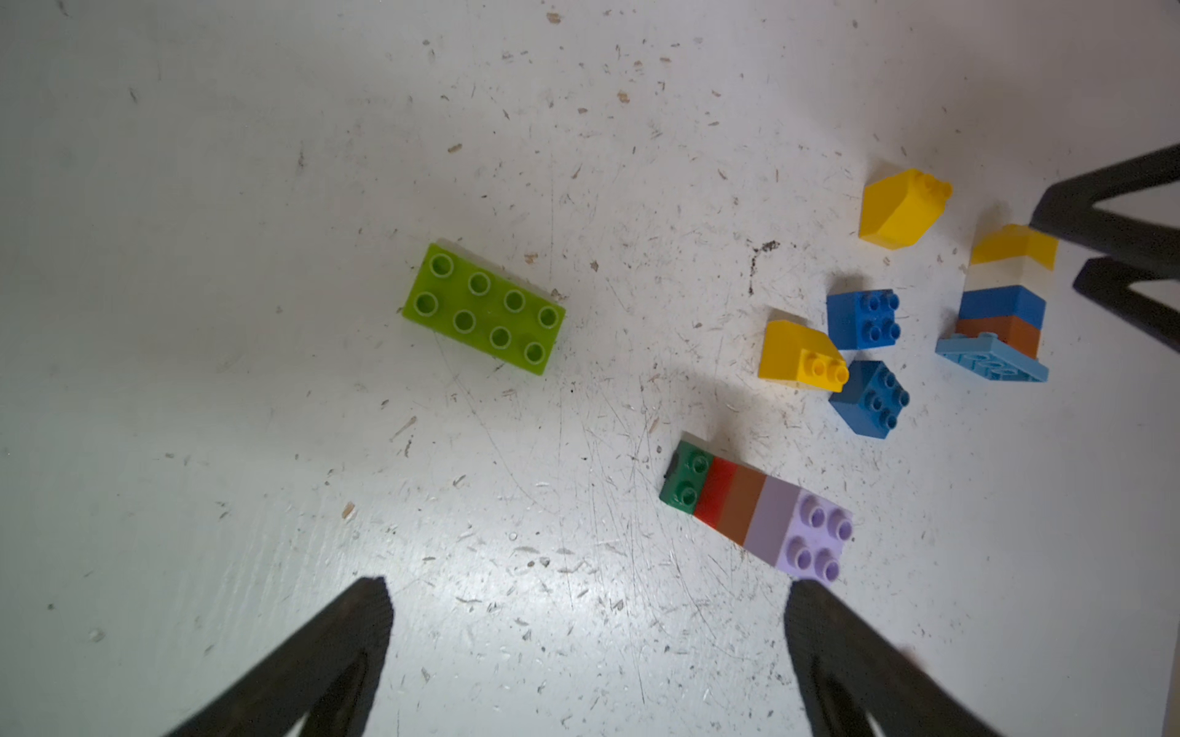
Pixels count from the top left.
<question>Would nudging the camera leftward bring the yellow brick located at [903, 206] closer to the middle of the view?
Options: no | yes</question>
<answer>no</answer>
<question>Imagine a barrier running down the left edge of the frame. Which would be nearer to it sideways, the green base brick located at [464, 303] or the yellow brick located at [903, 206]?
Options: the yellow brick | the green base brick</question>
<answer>the green base brick</answer>
